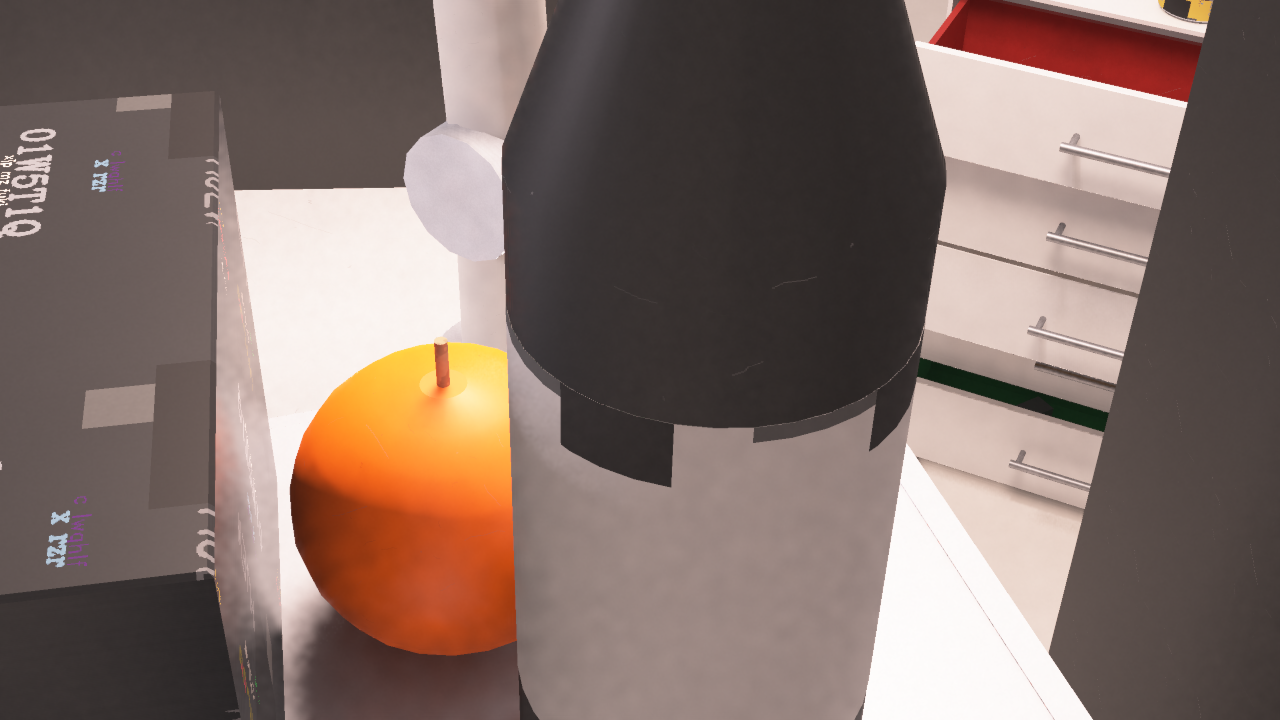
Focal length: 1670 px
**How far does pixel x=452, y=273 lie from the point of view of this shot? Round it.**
100 centimetres.

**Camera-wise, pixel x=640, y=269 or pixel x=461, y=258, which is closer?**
Pixel x=640, y=269.

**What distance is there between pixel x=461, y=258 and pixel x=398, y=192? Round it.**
26 centimetres.

